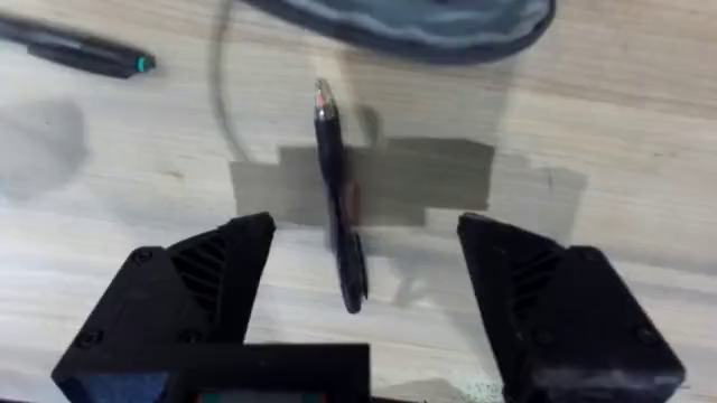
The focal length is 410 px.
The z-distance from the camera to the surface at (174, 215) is 24.0 cm.
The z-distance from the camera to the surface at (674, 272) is 24.0 cm.
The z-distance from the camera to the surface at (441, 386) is 30.3 cm.
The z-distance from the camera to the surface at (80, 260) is 26.1 cm.
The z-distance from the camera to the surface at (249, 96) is 20.2 cm.
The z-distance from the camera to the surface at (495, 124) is 20.2 cm.
